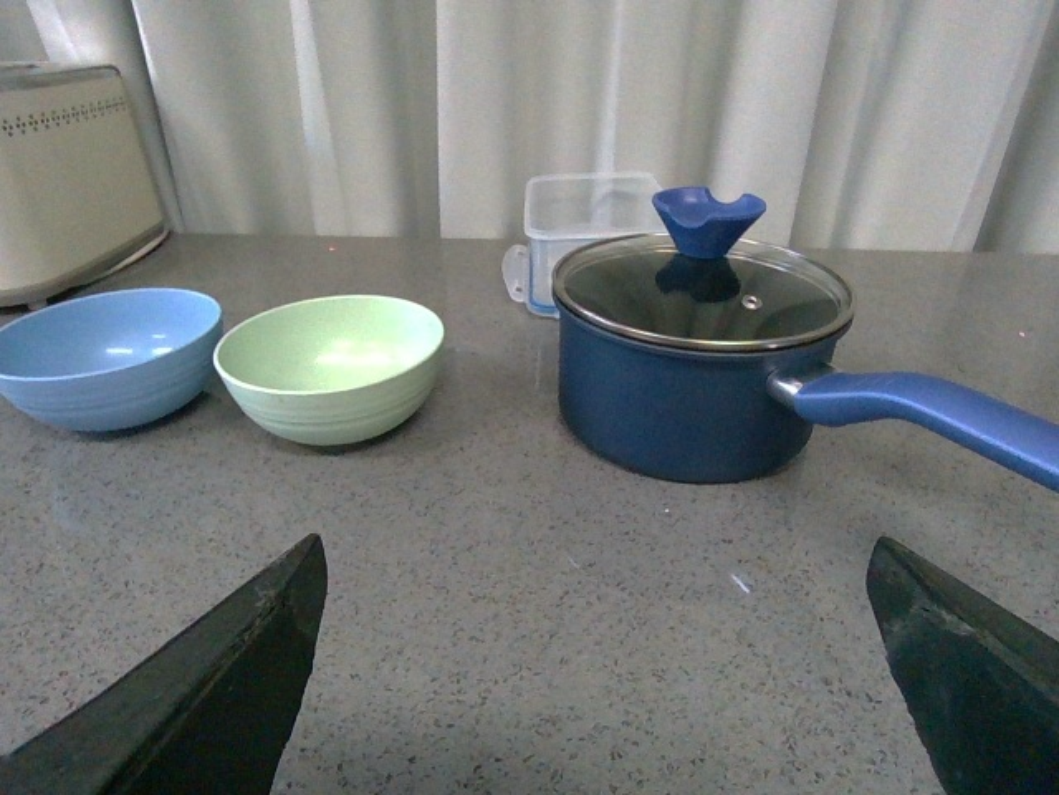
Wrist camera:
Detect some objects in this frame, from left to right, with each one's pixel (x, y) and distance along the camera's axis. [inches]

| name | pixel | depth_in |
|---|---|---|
| beige toaster | [80, 199] | 23.6 |
| light blue bowl | [124, 358] | 17.9 |
| light green bowl | [348, 368] | 17.6 |
| clear plastic container | [563, 212] | 28.2 |
| blue pot with lid | [700, 351] | 12.3 |

